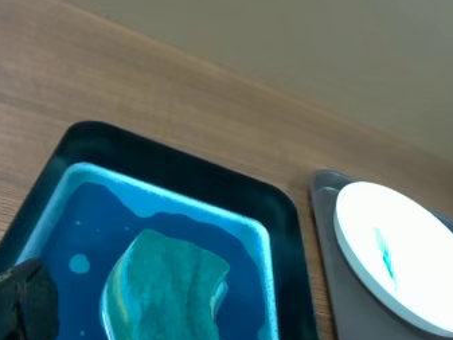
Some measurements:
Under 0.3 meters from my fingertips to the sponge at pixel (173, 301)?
Yes

